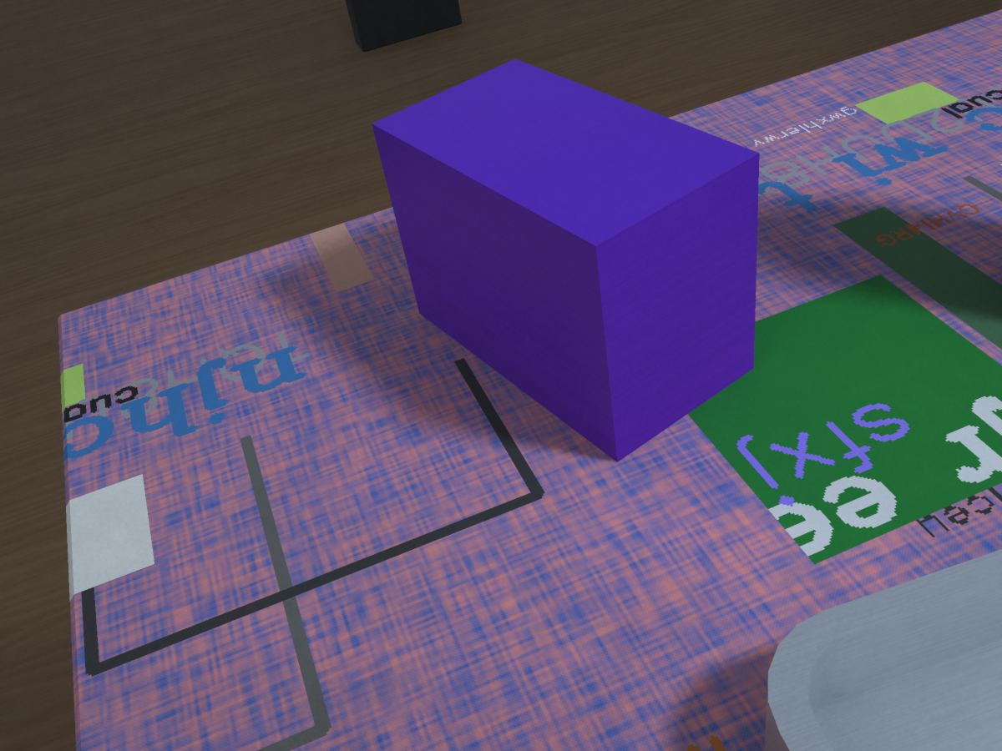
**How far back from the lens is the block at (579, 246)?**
234 millimeters

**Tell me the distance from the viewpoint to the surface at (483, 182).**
259 millimeters

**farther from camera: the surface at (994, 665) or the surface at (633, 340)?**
The surface at (633, 340)

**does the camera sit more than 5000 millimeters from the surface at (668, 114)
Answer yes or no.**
No

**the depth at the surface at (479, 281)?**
289 millimeters

